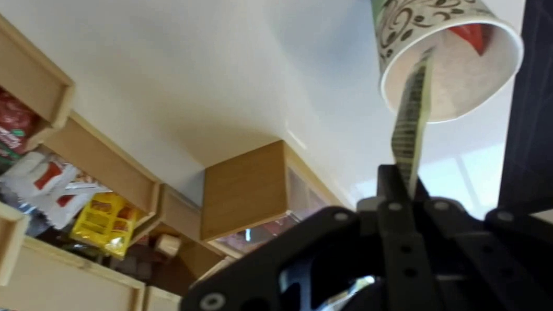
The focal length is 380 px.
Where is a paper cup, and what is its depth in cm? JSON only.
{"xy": [431, 9], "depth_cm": 22.2}
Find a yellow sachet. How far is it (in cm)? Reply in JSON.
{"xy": [413, 119], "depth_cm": 14.6}
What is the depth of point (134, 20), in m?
0.302
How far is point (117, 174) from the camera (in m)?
0.407
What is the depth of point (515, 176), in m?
2.402
